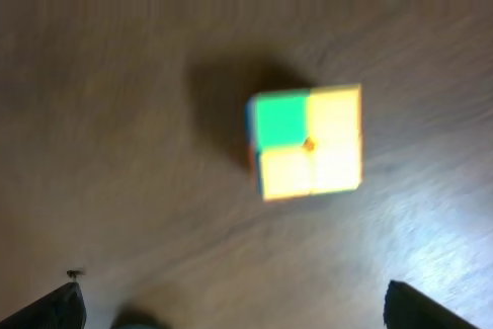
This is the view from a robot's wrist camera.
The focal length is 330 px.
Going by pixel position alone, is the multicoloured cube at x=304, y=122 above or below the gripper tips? Above.
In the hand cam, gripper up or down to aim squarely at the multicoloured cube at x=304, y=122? Up.
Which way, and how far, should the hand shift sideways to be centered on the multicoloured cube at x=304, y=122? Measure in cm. Right: 3.7 centimeters.
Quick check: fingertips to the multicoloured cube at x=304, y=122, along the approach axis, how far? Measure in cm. About 8.2 centimeters.
